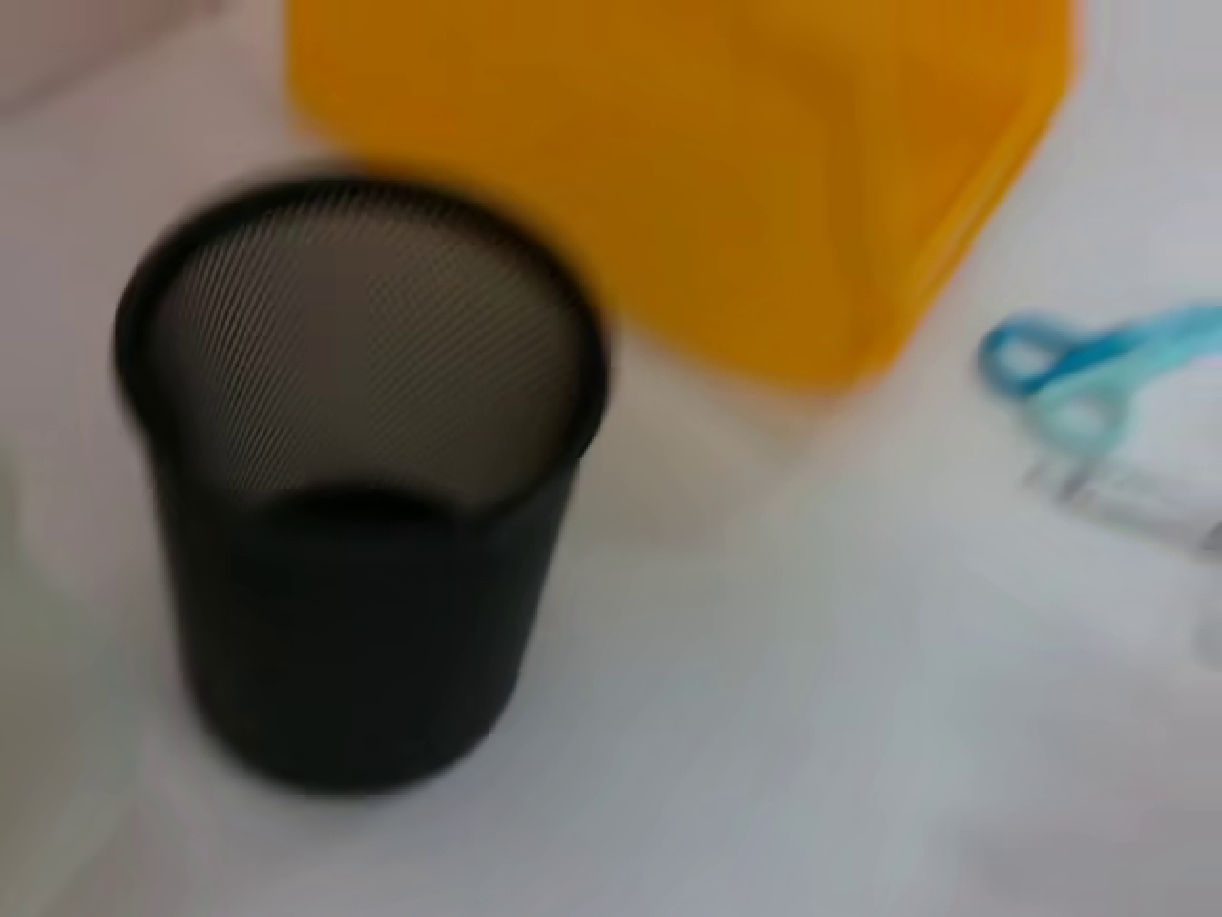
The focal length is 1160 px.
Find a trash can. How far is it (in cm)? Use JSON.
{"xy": [363, 367], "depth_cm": 24.9}
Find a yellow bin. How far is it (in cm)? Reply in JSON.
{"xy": [766, 176], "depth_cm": 28.6}
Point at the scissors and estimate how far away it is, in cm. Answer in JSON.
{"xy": [1079, 396], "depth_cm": 37.1}
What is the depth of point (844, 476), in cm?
33.7
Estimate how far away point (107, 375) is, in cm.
30.8
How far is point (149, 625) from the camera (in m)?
0.272
